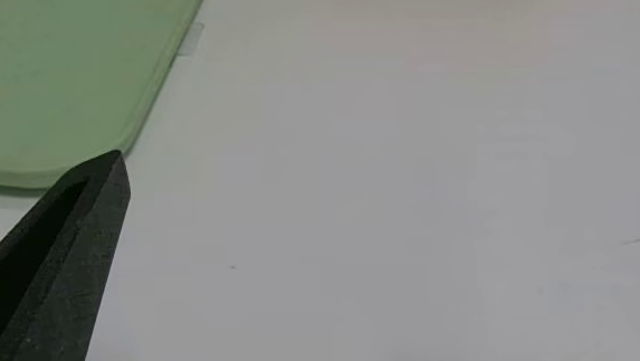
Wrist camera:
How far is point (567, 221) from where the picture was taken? 273mm
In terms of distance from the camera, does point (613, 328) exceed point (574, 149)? no
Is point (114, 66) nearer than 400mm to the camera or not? yes
